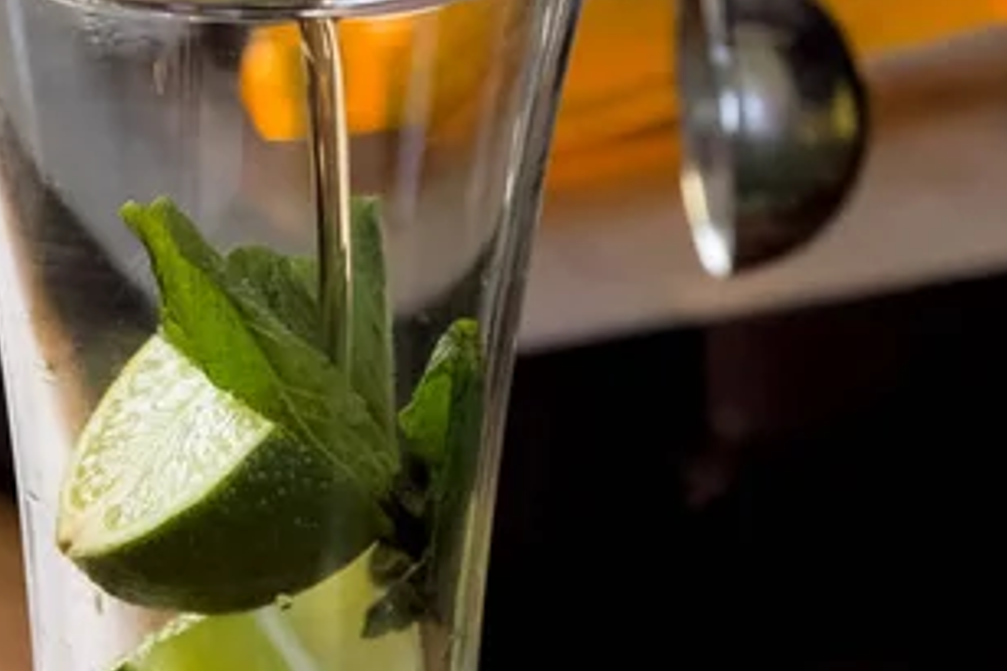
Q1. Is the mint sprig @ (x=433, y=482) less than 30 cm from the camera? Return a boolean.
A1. false

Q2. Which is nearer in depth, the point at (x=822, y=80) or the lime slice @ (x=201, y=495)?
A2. I'd say the lime slice @ (x=201, y=495).

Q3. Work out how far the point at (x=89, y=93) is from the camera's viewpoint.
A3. 50.3 cm, roughly.

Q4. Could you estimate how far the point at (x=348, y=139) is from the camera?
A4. Depth: 50.5 cm.

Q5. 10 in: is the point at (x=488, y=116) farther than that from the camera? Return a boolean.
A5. true

